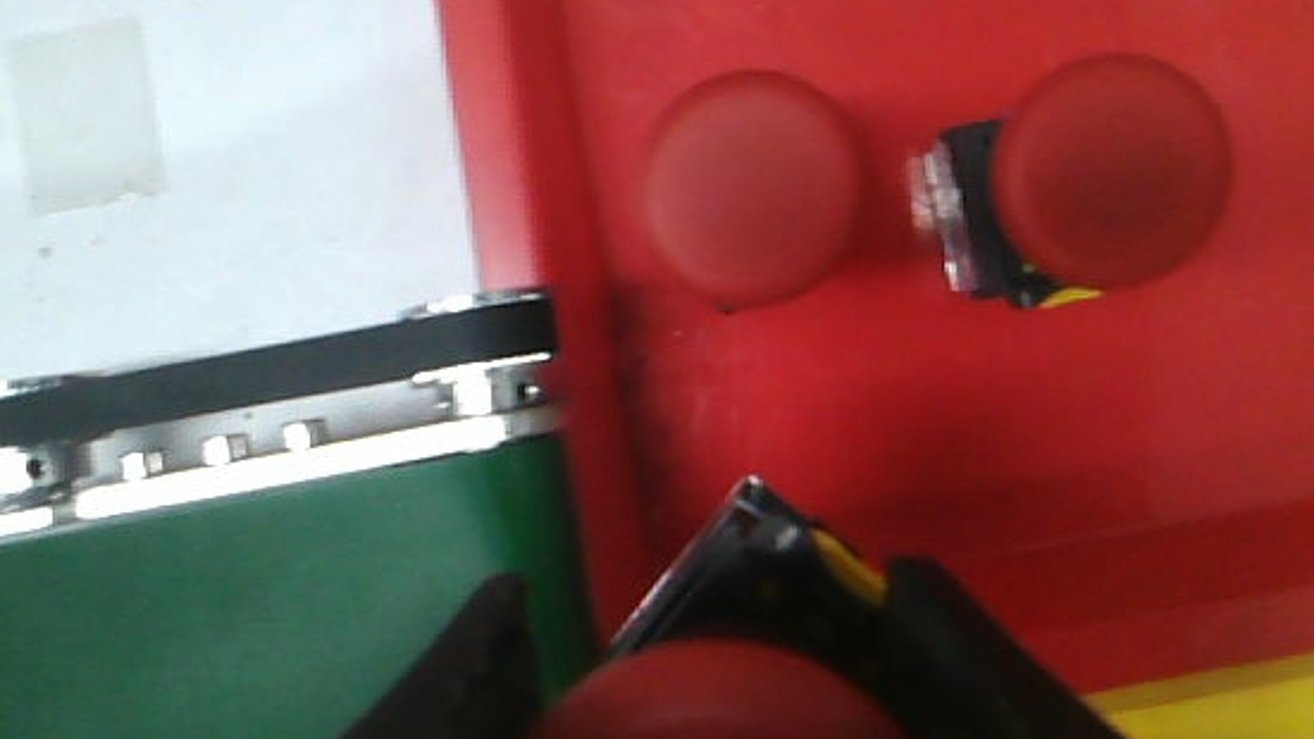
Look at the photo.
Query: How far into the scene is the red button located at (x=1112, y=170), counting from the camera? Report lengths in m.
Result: 0.187 m
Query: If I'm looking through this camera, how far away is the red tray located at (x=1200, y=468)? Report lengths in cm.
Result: 26.0 cm
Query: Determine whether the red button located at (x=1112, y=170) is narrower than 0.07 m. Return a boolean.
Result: true
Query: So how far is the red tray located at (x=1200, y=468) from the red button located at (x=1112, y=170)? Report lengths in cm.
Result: 10.2 cm
